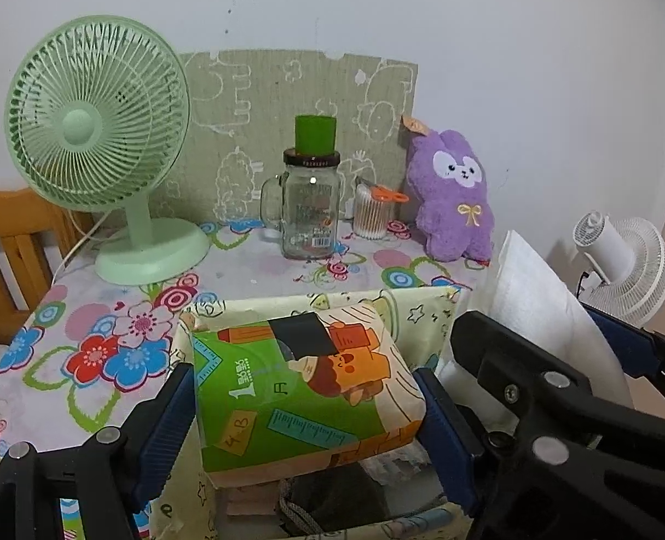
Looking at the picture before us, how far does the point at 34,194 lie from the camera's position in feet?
1.292

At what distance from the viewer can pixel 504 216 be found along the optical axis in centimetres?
64.9

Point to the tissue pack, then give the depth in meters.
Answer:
[306,393], 0.096 meters

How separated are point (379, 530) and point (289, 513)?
72 millimetres

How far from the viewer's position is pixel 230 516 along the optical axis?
6.34 inches

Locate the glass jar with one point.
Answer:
(310, 212)

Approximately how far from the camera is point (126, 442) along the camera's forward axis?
63 millimetres

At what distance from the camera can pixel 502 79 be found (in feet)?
1.619

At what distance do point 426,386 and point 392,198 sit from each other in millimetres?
395

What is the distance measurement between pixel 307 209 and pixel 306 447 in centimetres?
35.2

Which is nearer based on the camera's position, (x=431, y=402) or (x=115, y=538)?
(x=115, y=538)

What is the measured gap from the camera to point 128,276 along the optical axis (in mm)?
371

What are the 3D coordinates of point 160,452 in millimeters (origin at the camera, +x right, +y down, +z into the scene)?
(-44, 48, 70)

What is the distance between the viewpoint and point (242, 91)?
0.447 meters

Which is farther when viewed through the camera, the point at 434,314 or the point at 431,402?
the point at 434,314

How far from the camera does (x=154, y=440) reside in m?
0.068

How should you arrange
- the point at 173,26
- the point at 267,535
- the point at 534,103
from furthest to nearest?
1. the point at 534,103
2. the point at 173,26
3. the point at 267,535

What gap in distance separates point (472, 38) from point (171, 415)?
25.47 inches

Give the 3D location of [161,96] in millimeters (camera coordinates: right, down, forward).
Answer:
(-155, -166, 255)
